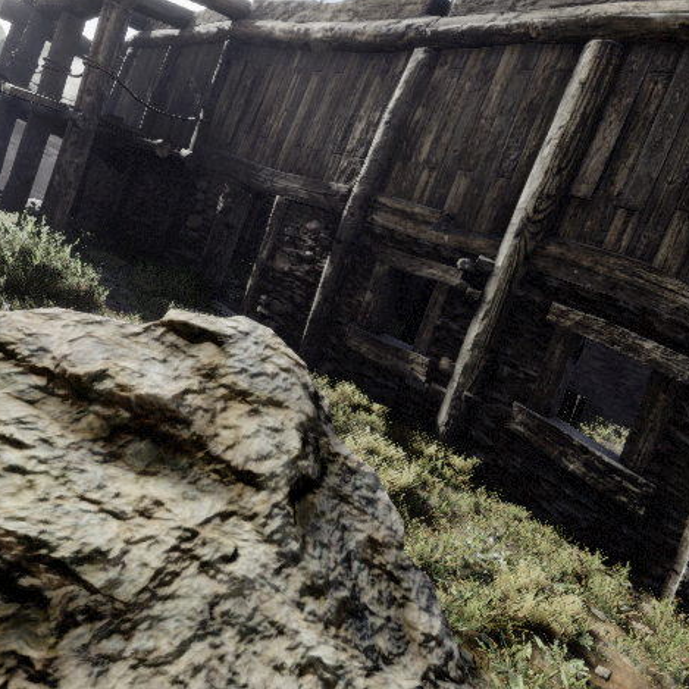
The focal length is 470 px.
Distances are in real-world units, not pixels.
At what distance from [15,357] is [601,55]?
19.2 ft

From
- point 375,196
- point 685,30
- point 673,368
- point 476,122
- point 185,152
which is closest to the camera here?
point 673,368

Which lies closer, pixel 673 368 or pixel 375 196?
pixel 673 368

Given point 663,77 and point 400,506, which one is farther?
point 663,77

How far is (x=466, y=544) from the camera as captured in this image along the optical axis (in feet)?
11.3

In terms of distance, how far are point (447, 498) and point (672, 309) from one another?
267 cm

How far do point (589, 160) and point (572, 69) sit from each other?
1.16 metres

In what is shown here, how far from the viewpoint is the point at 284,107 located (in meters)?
8.07

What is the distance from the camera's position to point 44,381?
124 cm

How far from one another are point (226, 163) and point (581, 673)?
8768 mm

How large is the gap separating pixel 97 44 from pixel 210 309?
4711 millimetres

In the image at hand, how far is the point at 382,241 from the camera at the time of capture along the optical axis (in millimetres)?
6365

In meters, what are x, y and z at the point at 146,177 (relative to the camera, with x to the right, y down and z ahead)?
(-4.61, -3.91, 10.89)

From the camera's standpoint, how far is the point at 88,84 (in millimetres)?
7821

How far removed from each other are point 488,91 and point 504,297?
2.61m

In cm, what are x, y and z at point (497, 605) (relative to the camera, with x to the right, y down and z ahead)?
(98, 167, 303)

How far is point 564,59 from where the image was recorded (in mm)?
5154

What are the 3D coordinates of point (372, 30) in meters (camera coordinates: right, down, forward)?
(0.42, -4.67, 6.89)

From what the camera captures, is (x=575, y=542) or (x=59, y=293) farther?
(x=59, y=293)

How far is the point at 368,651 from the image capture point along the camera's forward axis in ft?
3.53

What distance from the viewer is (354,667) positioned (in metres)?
1.02

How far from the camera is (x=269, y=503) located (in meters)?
1.19

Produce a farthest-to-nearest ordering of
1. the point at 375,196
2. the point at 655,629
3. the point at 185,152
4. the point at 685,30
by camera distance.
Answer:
1. the point at 185,152
2. the point at 375,196
3. the point at 685,30
4. the point at 655,629
